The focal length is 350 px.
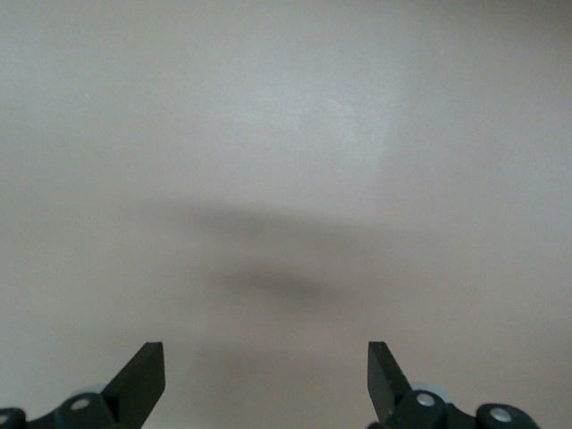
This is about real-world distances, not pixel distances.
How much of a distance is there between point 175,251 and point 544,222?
1.595ft

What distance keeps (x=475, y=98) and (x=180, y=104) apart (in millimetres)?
366

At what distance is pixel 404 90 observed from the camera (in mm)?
424

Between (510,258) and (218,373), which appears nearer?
(510,258)

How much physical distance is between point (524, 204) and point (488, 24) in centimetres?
22.5

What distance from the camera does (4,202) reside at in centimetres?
45.8

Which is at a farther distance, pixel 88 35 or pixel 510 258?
pixel 510 258

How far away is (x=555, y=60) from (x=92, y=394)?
54.7 cm

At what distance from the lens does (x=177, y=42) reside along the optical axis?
16.57 inches

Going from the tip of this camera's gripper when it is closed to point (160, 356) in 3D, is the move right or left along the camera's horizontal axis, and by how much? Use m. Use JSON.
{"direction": "left", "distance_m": 0.044}

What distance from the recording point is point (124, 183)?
450 millimetres

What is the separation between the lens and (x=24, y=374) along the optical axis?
49.7 cm

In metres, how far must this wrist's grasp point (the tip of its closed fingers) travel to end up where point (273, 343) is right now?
0.34

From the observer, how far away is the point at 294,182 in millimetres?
445

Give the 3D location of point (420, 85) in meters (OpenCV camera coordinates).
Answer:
(0.161, -0.163, 0.422)

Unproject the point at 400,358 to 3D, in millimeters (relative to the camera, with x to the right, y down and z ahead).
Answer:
(156, 196, 481)

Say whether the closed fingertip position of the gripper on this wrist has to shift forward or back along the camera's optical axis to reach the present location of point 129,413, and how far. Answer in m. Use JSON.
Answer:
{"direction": "back", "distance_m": 0.046}

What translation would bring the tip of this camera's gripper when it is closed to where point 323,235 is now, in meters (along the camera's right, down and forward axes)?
(0.055, -0.040, 0.291)

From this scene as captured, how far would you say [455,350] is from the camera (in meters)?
0.48

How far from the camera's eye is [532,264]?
455mm

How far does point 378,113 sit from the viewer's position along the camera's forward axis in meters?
0.43

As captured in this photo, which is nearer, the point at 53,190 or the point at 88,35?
the point at 88,35

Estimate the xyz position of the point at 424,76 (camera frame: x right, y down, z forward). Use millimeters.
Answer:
(165, -173, 420)

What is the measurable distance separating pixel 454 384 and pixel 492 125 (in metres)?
0.36

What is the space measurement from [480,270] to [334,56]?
13.17 inches
